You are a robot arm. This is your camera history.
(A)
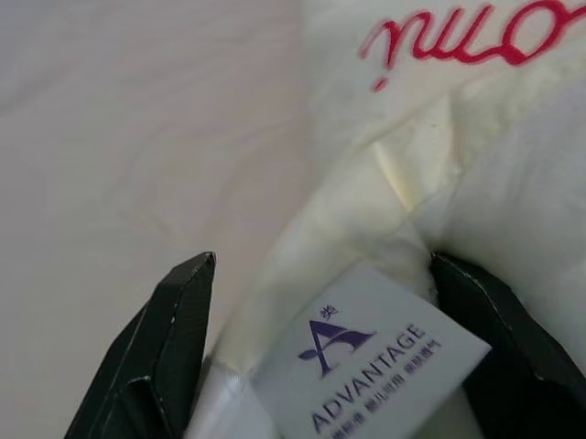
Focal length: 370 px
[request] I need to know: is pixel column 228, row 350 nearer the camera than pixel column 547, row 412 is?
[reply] no
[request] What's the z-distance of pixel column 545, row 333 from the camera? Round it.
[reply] 0.07m
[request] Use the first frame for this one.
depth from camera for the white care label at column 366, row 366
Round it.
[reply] 0.07m
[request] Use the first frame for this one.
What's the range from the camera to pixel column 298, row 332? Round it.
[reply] 0.08m
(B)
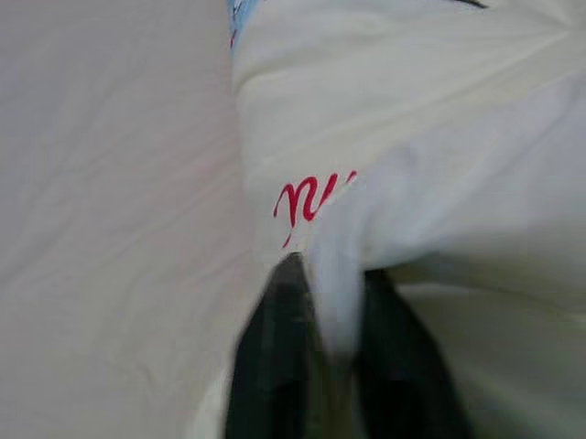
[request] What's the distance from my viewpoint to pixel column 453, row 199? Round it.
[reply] 0.08m
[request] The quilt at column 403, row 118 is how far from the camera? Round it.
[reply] 0.13m
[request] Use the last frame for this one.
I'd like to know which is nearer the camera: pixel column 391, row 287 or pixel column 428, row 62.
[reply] pixel column 391, row 287
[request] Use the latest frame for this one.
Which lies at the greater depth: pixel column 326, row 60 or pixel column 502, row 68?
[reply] pixel column 326, row 60
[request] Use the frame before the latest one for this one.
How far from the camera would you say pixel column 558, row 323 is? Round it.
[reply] 0.07m
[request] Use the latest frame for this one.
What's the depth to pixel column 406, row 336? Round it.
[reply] 0.07m
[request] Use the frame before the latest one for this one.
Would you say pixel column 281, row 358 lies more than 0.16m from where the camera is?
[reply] no
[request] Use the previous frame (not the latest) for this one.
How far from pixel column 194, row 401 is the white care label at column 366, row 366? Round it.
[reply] 0.04m
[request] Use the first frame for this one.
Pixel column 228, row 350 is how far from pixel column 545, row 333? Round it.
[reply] 0.06m
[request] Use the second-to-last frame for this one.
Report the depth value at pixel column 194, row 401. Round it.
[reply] 0.08m
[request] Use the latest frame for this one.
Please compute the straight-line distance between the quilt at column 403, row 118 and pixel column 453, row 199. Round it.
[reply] 0.06m
